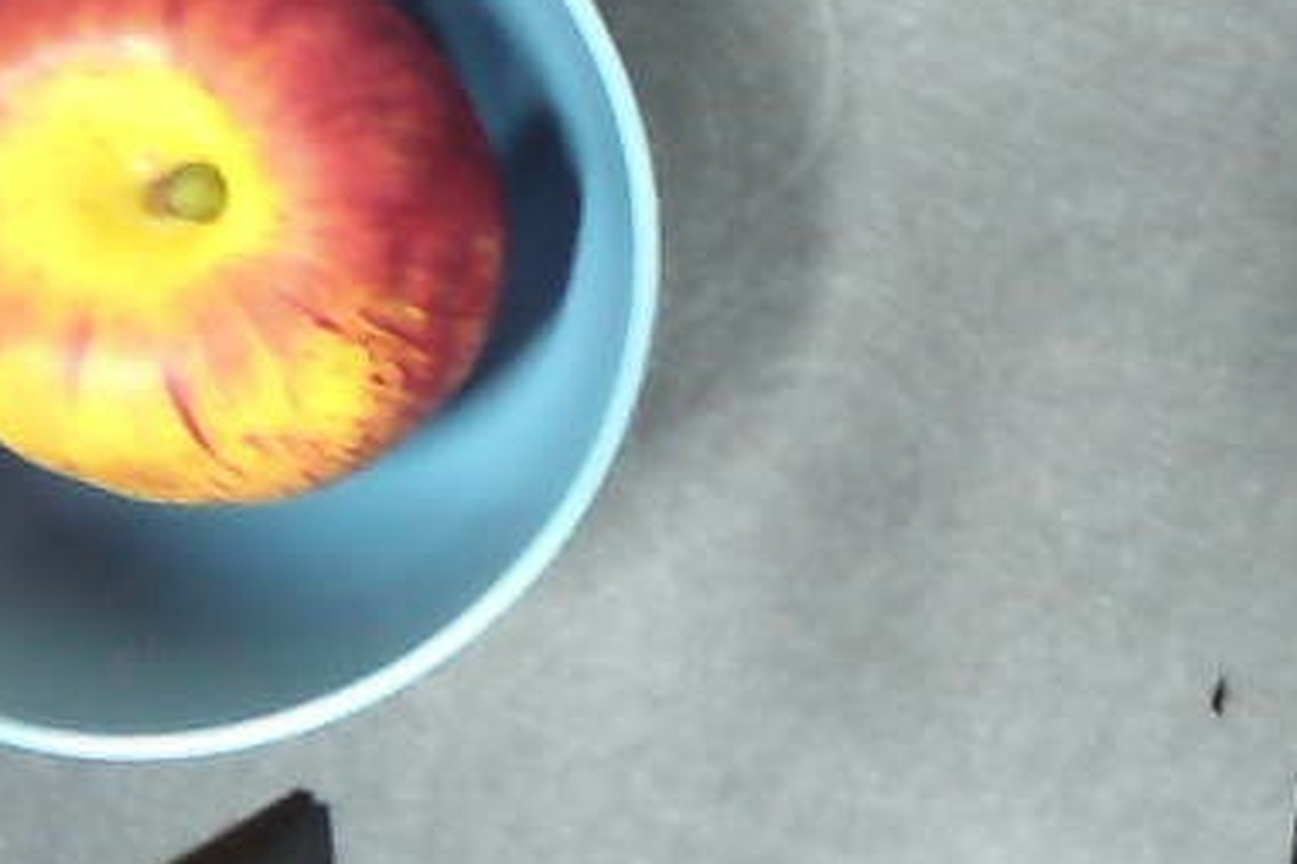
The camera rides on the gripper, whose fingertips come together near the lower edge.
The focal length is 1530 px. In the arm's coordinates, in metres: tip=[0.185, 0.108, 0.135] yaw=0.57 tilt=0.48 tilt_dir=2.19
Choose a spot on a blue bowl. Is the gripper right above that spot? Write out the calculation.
Blue bowl: pixel (32, 609)
Spot straight below the gripper: (833, 738)
Offset right in the picture: about -0.105 m
Offset up in the picture: about 0.018 m
Picture right, in the arm's axes = (cos(yaw), sin(yaw)) = (cos(0.57), sin(0.57)) = (0.842, 0.540)
Picture up, in the arm's axes = (-sin(yaw), cos(yaw)) = (-0.540, 0.842)
Move = offset right * picture right + offset up * picture up = -0.105 * (0.842, 0.540) + 0.018 * (-0.540, 0.842) = (-0.098, -0.042) m
Target = tip + move = (0.185, 0.108) + (-0.098, -0.042) = (0.087, 0.066) m
Distance to move = sqrt((-0.098)^2 + (-0.042)^2) = 0.107 m
Lined up (within 0.02 m)? 0.107 >= 0.02, so no
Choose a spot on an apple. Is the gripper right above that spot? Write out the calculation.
Apple: pixel (192, 223)
Spot straight below the gripper: (833, 738)
Offset right in the picture: about -0.074 m
Offset up in the picture: about 0.062 m
Picture right, in the arm's axes = (cos(yaw), sin(yaw)) = (cos(0.57), sin(0.57)) = (0.842, 0.540)
Picture up, in the arm's axes = (-sin(yaw), cos(yaw)) = (-0.540, 0.842)
Move = offset right * picture right + offset up * picture up = -0.074 * (0.842, 0.540) + 0.062 * (-0.540, 0.842) = (-0.096, 0.012) m
Target = tip + move = (0.185, 0.108) + (-0.096, 0.012) = (0.089, 0.120) m
Distance to move = sqrt((-0.096)^2 + 0.012^2) = 0.097 m
Lined up (within 0.02 m)? 0.097 >= 0.02, so no
